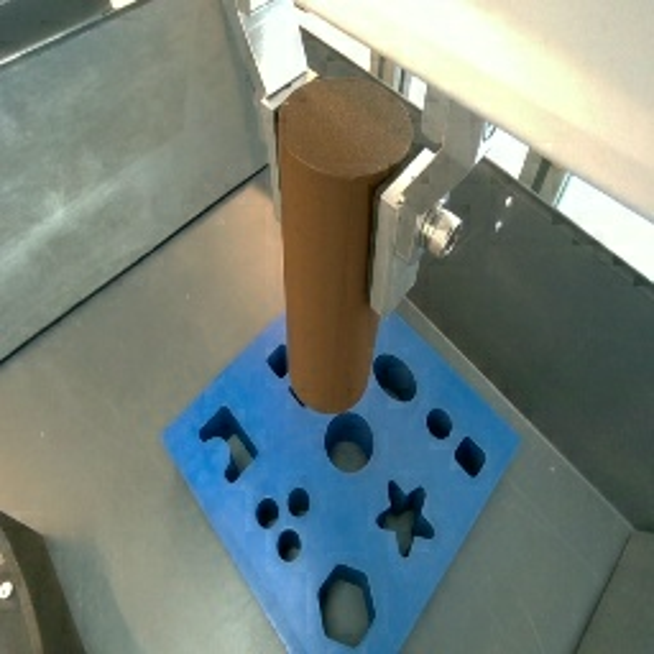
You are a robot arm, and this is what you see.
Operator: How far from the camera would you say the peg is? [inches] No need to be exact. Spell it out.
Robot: Five inches.
